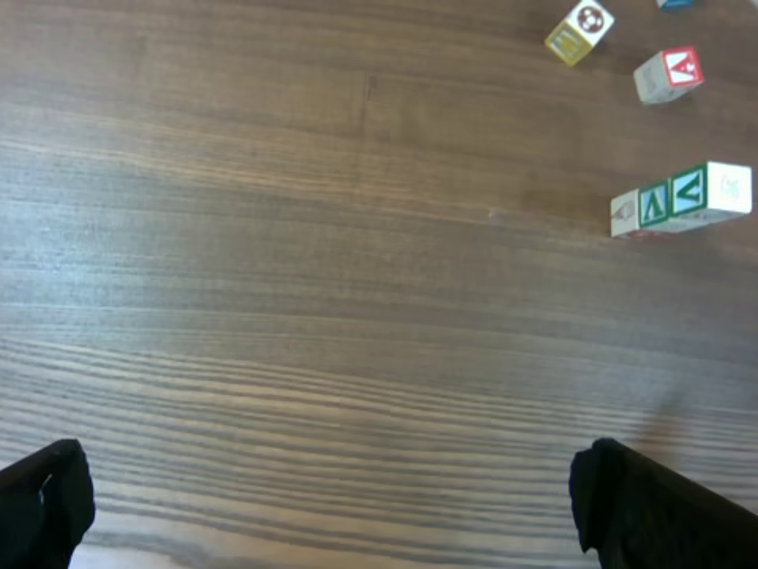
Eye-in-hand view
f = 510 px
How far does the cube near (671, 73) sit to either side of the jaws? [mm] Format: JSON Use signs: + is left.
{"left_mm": -251}

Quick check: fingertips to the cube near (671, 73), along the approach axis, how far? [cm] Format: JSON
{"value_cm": 34.7}

